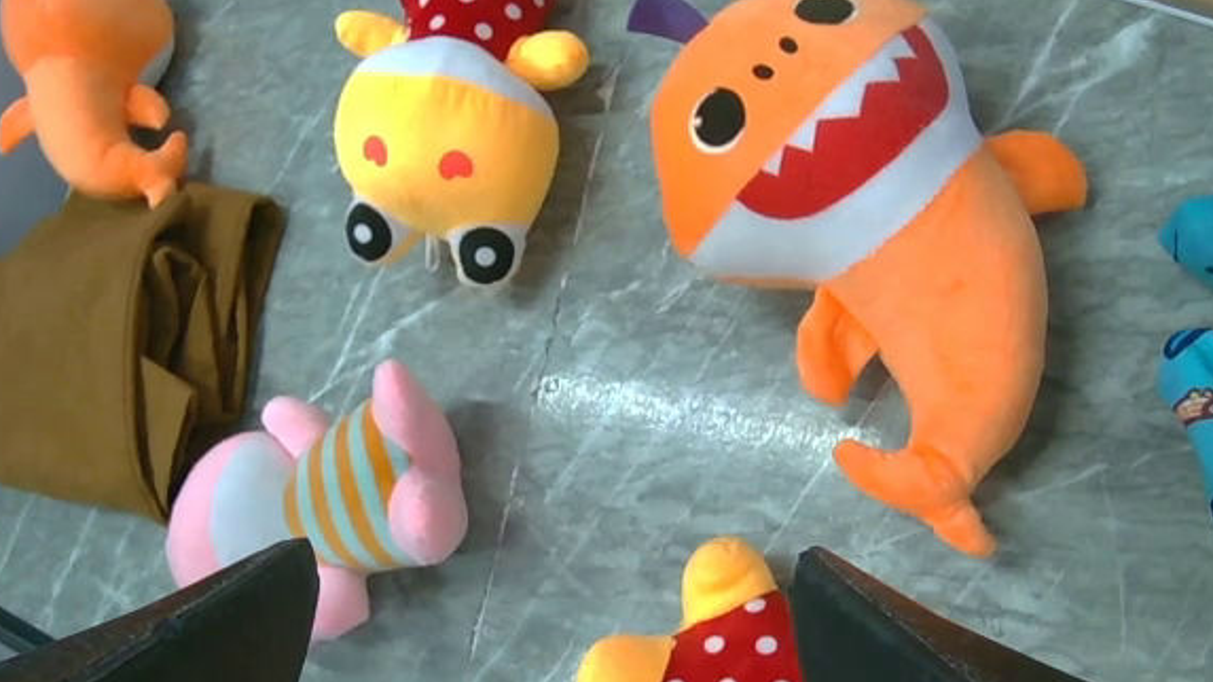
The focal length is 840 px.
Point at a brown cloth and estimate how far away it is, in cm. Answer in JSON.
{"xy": [79, 361], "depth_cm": 53.0}
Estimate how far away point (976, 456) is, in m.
0.301
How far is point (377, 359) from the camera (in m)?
0.492
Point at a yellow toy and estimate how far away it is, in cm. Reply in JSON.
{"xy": [445, 128], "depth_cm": 38.6}
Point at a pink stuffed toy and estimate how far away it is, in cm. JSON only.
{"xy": [365, 486], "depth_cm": 40.0}
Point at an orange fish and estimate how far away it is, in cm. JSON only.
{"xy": [826, 164], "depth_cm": 28.5}
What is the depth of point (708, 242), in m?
0.318
